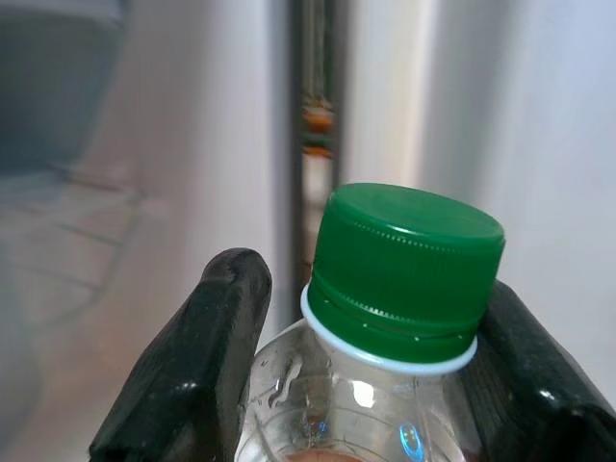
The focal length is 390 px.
distance from point <218, 23> to point <221, 27> (mm)	3
depth to point <452, 325> (mm)	63
depth of point <234, 56> (mm)	207
distance from camera to point <228, 296> (mm)	71
nearest pick (point <218, 23>, point <169, 337>)	point <169, 337>
point <221, 27> depth (mm)	205
point <282, 197> distance from viewpoint (mm)	225
